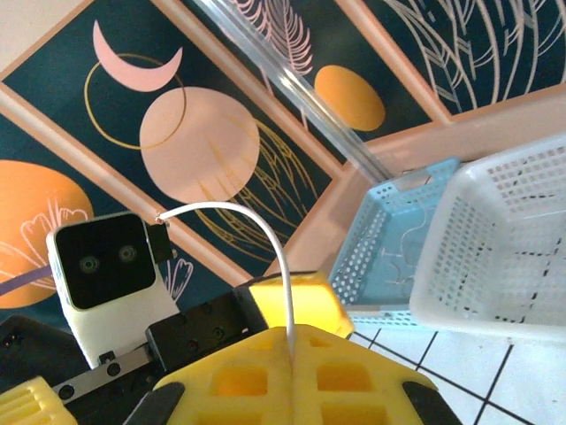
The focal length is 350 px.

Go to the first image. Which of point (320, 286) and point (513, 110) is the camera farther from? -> Point (513, 110)
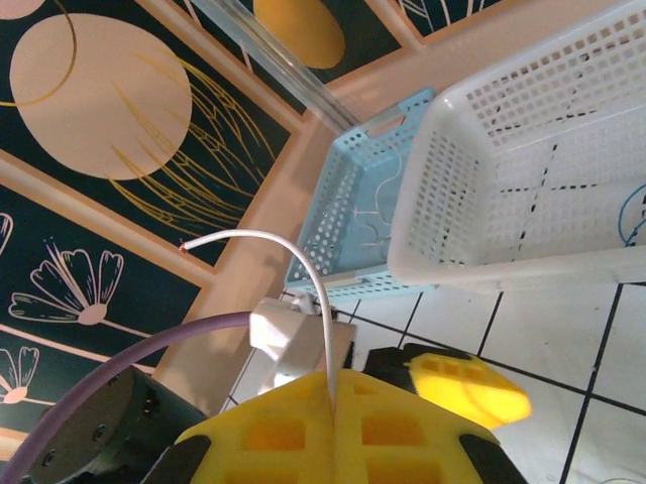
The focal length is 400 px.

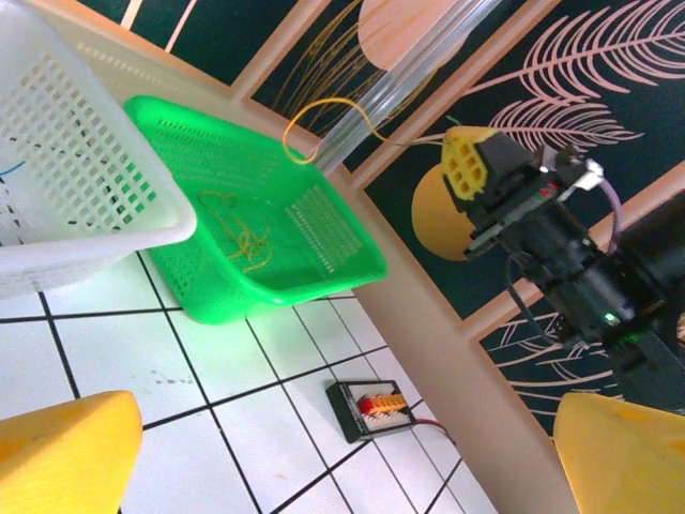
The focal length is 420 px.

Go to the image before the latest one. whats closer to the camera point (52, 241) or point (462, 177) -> Point (462, 177)
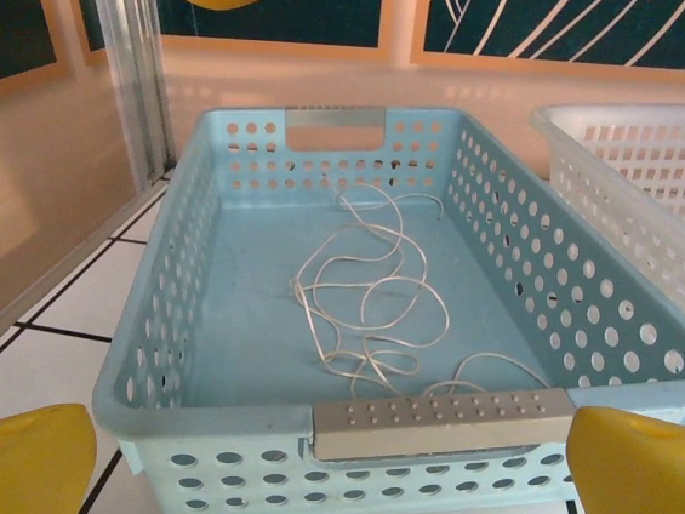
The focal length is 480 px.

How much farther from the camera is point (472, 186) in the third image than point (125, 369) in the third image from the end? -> 0.152 m
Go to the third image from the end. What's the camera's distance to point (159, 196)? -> About 0.676 m
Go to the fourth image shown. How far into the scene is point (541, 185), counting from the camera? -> About 0.277 m
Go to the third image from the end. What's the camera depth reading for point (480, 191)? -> About 0.484 m
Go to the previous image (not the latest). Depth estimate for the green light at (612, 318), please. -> About 0.312 m
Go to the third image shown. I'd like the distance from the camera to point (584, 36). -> About 0.646 m
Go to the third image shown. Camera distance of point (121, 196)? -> About 0.345 m
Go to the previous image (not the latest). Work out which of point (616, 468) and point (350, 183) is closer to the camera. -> Point (616, 468)
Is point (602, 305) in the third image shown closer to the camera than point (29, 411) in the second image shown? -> Yes
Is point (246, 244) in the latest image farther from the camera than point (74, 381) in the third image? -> Yes
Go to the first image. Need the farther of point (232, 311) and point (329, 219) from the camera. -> Point (329, 219)
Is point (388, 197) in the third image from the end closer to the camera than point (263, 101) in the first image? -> Yes
